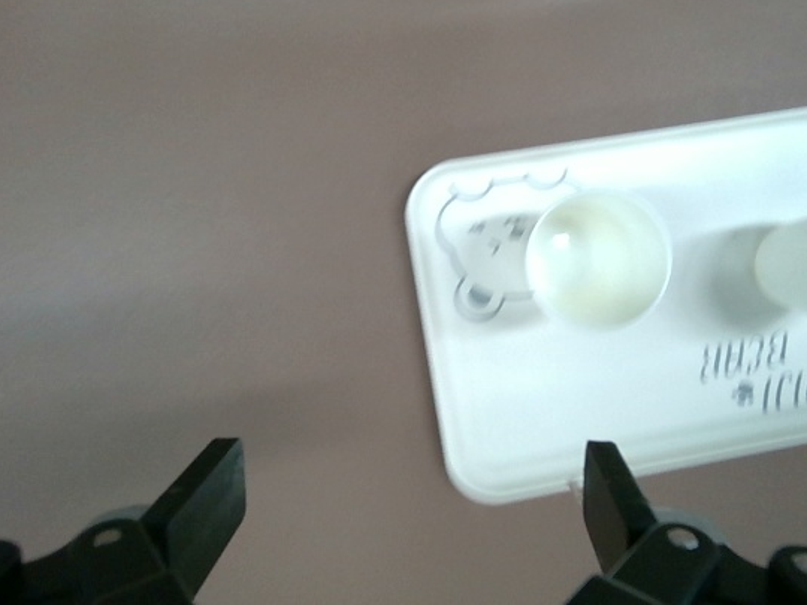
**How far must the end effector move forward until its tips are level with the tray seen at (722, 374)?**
~8.9 inches

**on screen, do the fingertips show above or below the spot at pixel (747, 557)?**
Above

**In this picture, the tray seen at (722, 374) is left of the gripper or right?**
Right

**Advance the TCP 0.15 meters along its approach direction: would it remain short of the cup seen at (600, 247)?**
Yes

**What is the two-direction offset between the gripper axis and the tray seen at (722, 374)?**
7.7 inches right; 1.6 inches down

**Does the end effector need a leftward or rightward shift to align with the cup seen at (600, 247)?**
Right

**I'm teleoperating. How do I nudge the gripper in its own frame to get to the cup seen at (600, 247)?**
4.3 inches right; 1.8 inches up; 8.9 inches forward

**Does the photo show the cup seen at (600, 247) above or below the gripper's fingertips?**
Above

